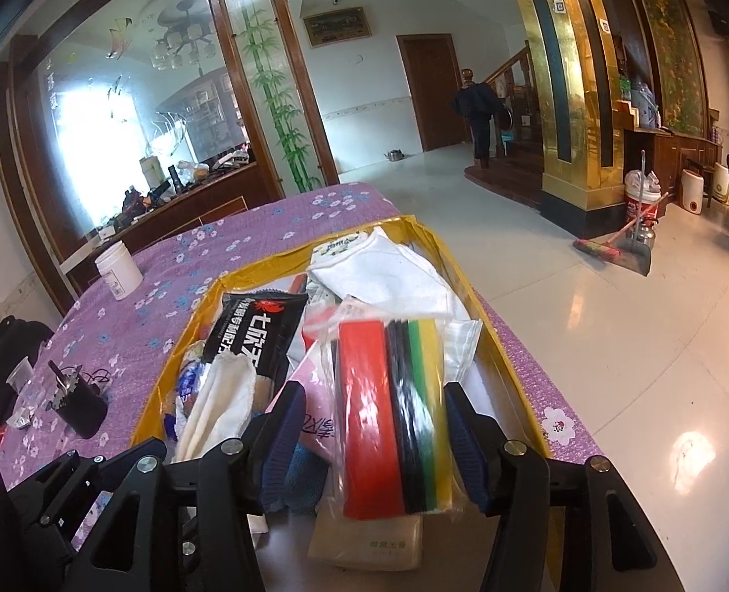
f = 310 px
Can you tell if point (428, 241) is more than 50 centimetres away from the camera? Answer in JSON. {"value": false}
please estimate depth for the yellow tray at (504, 362)
Give it in cm. Answer in JSON. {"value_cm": 13}
Measure how far point (406, 146) and point (379, 50) are from each other. Give it in cm. Answer in JSON. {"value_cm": 166}
Where in the image do you see the sponge pack, and how far from the camera (in cm)? Answer in JSON. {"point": [390, 412], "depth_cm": 10}
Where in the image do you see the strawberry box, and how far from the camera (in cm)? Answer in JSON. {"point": null, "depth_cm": null}
